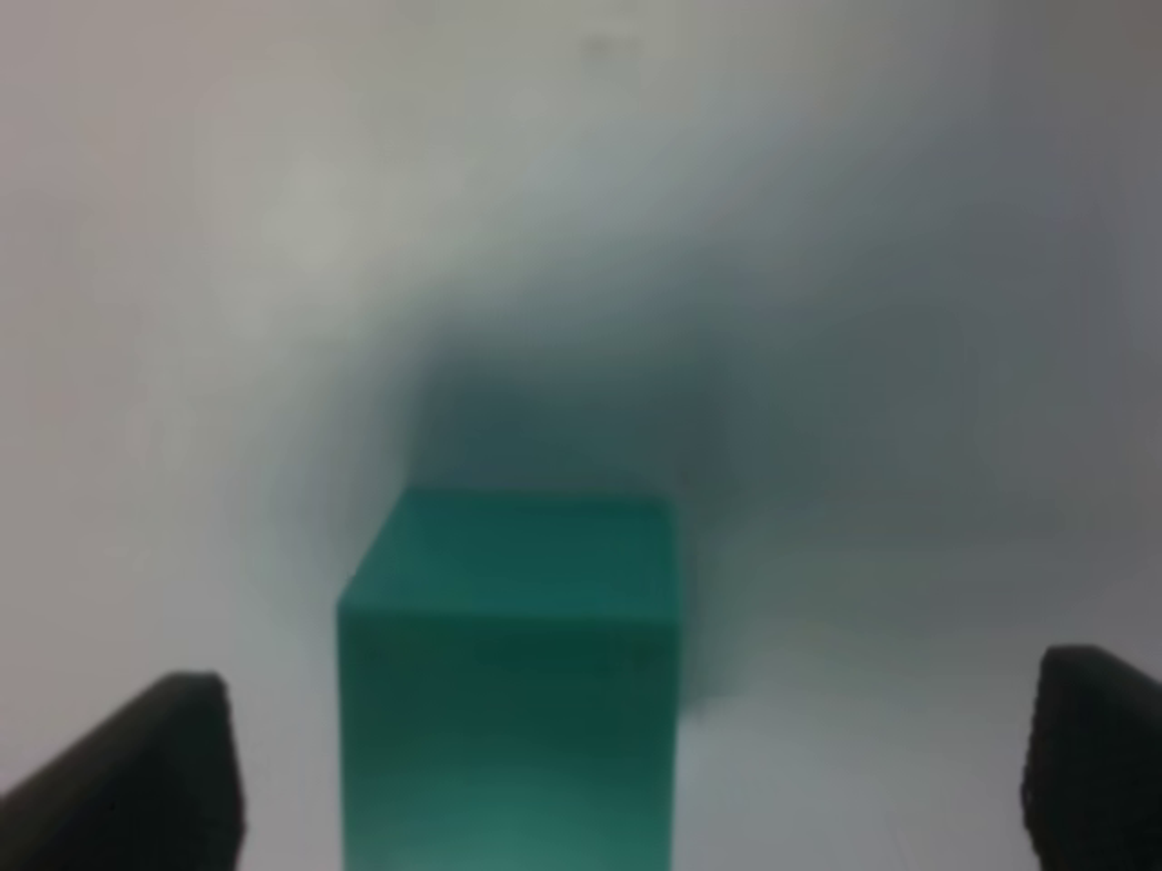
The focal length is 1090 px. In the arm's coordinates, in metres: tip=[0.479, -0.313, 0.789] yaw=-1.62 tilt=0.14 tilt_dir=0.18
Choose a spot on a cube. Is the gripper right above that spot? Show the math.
Cube: pixel (511, 681)
Spot straight below the gripper: (619, 673)
Gap right in the image: about -0.013 m
Gap up in the image: about -0.001 m
Image right, in the arm's axes = (cos(yaw), sin(yaw)) = (cos(-1.62), sin(-1.62)) = (-0.049, -0.999)
Image up, in the arm's axes = (-sin(yaw), cos(yaw)) = (0.999, -0.049)
Move = gap right * image right + gap up * image up = -0.013 * (-0.049, -0.999) + (-0.001) * (0.999, -0.049) = (0.000, 0.013) m
New position = tip + move = (0.479, -0.313) + (0.000, 0.013) = (0.479, -0.300) m
Distance to move = sqrt(0.000^2 + 0.013^2) = 0.013 m
Lined up (within 0.02 m)? 0.013 < 0.02, so yes
